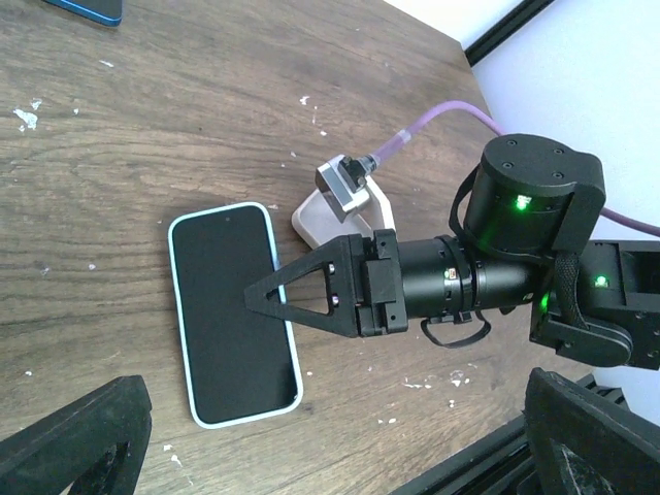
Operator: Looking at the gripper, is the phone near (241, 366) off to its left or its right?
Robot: left
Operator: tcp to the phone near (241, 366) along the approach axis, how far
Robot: 0.154 m
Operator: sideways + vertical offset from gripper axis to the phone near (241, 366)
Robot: left by 0.066 m / down by 0.123 m
